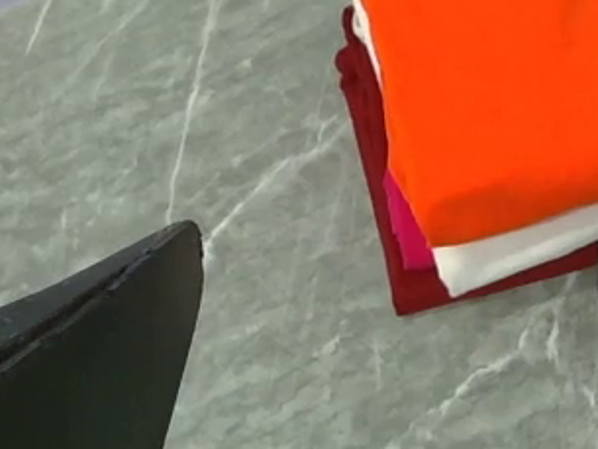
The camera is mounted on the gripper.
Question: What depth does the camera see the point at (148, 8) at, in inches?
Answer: Approx. 23.7 inches.

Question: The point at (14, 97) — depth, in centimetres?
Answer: Approx. 60.2 centimetres.

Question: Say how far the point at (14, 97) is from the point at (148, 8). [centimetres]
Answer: Approx. 11.7 centimetres.

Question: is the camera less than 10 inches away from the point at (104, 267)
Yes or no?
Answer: Yes.

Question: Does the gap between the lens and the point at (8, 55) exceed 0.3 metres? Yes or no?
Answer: Yes.

